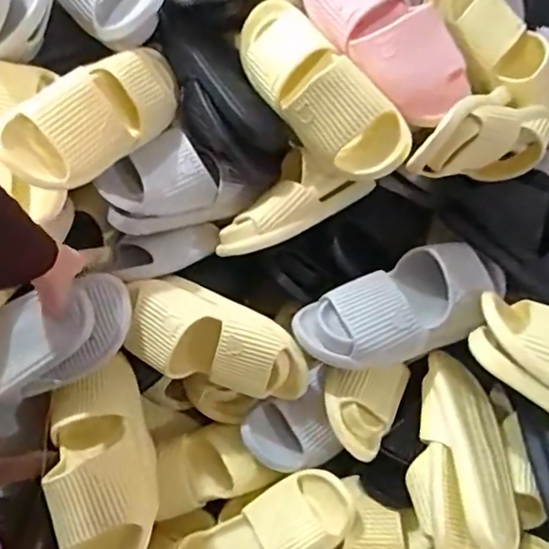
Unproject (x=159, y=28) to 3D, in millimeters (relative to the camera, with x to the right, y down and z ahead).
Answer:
(-159, -341, 787)

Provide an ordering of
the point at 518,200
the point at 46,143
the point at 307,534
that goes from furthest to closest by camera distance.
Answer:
the point at 518,200, the point at 307,534, the point at 46,143

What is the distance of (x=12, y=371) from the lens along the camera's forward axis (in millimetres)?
665

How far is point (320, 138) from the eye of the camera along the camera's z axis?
68.2 cm

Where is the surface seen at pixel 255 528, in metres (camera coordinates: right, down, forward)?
(-0.024, 0.320, 0.717)

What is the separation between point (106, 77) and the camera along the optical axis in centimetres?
66.2

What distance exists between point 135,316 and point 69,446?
7.09 inches

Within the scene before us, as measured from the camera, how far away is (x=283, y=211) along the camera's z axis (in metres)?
0.735

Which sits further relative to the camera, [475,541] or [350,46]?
[350,46]

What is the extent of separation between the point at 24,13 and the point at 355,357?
552mm

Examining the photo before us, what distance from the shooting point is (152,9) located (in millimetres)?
728

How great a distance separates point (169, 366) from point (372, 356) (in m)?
0.253

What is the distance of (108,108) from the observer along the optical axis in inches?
25.16

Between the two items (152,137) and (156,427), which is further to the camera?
(156,427)

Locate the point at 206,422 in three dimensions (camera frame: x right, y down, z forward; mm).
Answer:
(-98, 214, 822)

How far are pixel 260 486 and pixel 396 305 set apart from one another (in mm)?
305

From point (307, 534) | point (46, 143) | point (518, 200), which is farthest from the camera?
point (518, 200)

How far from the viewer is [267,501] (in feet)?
2.415

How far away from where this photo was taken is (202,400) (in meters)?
0.812

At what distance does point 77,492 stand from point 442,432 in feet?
1.423

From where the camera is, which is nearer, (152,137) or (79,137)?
(79,137)

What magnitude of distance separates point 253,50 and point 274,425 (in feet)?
1.641

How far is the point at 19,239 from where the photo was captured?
1.728 feet
